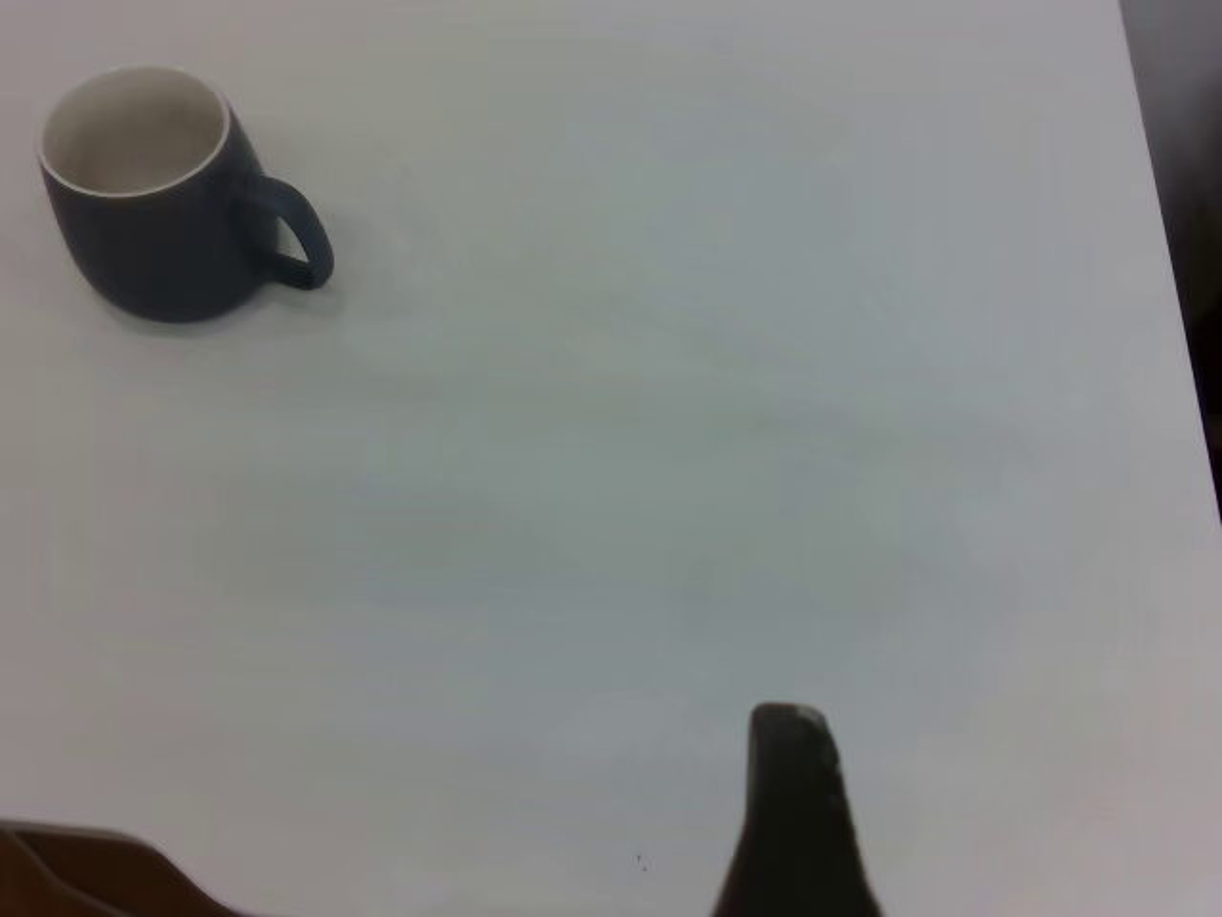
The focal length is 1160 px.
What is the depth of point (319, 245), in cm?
53.0
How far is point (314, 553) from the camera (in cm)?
50.3
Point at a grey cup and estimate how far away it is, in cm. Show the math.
Pixel: (163, 190)
Edges: (69, 251), (257, 157)
Size in pixels = √((257 − 69)² + (251 − 157)²) = 210 px
Real size ≈ 9.4 cm
Depth = focal length × real size ÷ size in pixels = 1160 × 9.4 ÷ 210 = 51.9 cm
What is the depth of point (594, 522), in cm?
51.4
